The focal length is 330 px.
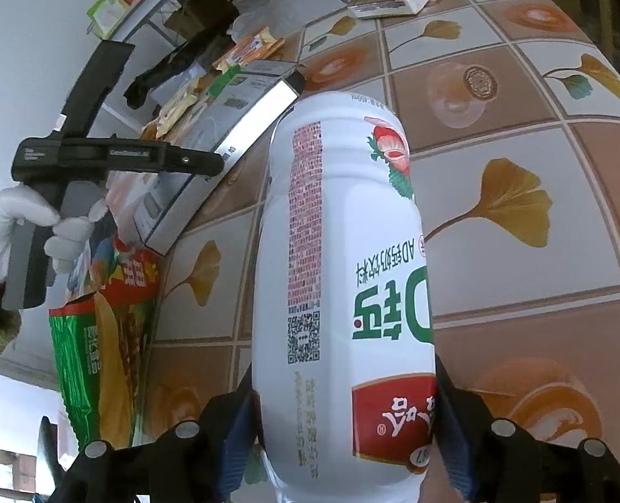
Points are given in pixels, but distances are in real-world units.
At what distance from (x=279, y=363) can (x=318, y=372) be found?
1.3 cm

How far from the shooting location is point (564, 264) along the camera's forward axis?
4.03 inches

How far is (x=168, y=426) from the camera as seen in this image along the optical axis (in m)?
0.183

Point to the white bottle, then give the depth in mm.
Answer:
[346,273], 92 mm

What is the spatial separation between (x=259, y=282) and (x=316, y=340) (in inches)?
1.17

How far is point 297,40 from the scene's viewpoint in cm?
35.3

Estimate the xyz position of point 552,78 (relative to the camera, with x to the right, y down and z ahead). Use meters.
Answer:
(0.143, -0.112, 0.142)

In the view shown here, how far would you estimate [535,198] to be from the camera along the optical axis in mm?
122

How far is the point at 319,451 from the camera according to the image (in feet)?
0.253

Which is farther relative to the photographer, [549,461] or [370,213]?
[370,213]

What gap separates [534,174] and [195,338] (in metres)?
0.216

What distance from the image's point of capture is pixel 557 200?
115 mm

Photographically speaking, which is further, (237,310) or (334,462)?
(237,310)

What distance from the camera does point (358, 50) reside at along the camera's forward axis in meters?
0.265

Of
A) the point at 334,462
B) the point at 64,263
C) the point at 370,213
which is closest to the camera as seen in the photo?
the point at 334,462

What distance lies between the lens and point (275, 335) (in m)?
0.095

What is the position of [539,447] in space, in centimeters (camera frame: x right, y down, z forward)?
(5.3, 4.5, 5.3)

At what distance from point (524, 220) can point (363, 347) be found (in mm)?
95
